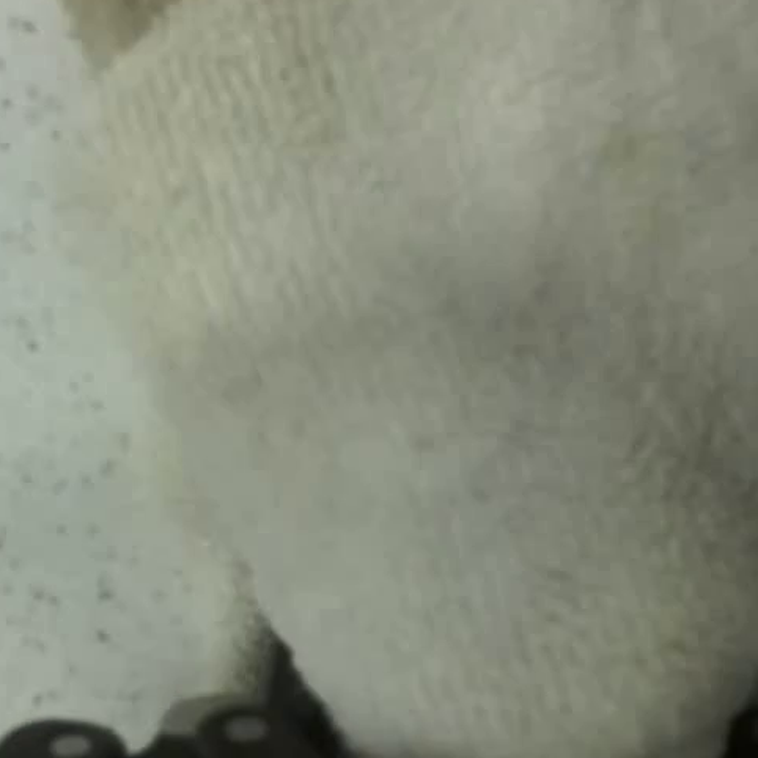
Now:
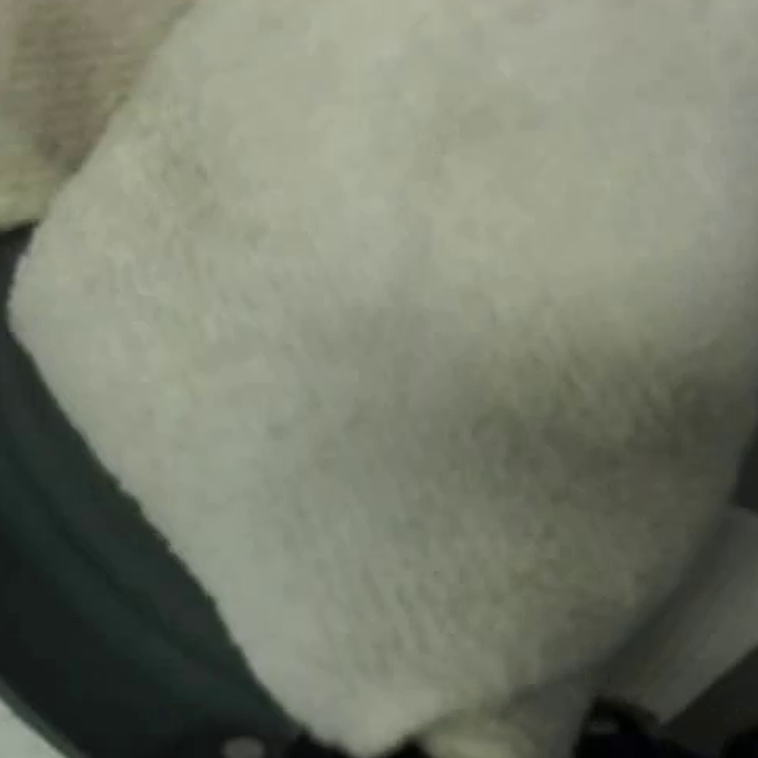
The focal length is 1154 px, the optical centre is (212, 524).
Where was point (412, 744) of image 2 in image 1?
on the gripper
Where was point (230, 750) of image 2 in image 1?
on the gripper
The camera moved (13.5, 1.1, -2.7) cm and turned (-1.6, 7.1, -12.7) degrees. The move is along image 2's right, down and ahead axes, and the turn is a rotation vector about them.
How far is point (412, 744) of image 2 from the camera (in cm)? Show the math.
Same point in image 1: it moves with the camera, so can't triangulate
Depth by eye: about 12.3 cm
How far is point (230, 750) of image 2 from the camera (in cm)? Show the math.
Same point in image 1: it moves with the camera, so can't triangulate
Depth by eye: about 11.9 cm
